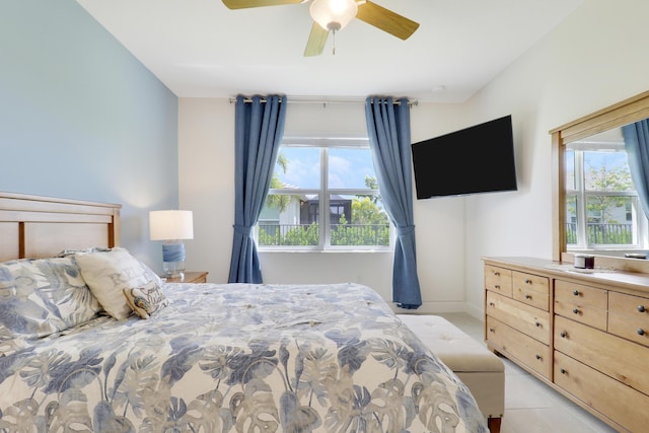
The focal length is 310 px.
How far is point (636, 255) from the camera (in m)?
1.829
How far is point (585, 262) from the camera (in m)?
1.972
